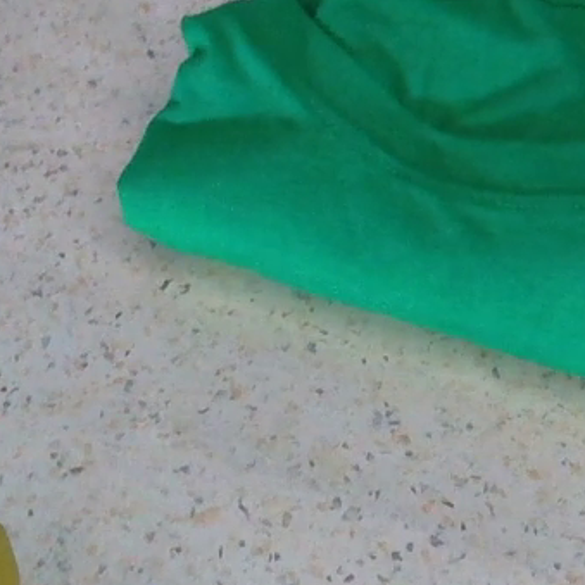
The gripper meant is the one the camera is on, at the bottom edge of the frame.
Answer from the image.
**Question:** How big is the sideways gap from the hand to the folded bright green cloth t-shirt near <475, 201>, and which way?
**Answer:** Should be 4 centimeters to the right.

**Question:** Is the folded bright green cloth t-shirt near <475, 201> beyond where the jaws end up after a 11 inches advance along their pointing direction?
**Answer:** Nope

